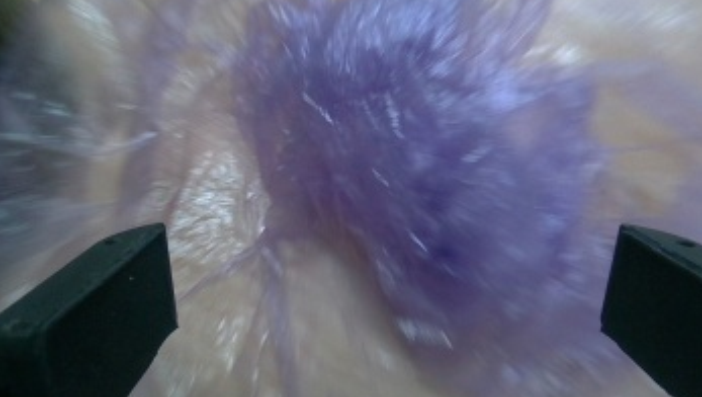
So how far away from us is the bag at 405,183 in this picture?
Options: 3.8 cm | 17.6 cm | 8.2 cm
17.6 cm
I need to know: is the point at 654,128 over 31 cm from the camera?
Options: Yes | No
No
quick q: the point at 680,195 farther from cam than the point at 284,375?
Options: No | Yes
Yes
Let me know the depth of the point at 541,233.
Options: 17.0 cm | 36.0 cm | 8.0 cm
17.0 cm
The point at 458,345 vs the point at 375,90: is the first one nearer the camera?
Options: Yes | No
Yes
